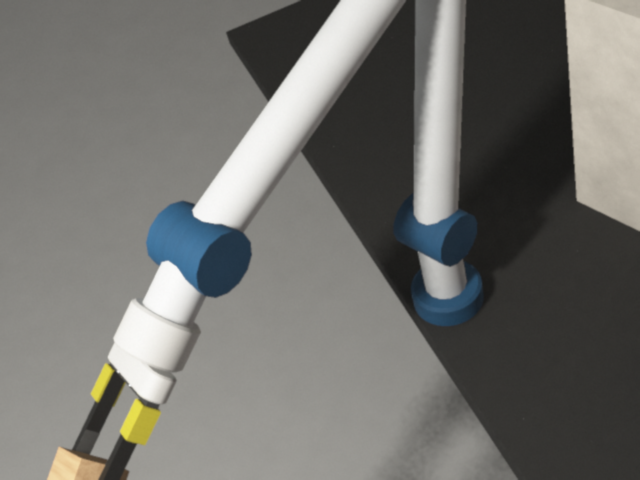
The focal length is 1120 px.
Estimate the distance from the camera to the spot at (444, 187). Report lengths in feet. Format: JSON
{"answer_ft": 4.3}

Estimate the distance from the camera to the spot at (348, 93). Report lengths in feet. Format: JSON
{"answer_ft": 5.9}

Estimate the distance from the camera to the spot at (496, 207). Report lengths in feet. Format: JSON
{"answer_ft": 5.1}

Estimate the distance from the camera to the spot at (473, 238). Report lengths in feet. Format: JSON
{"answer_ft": 4.5}

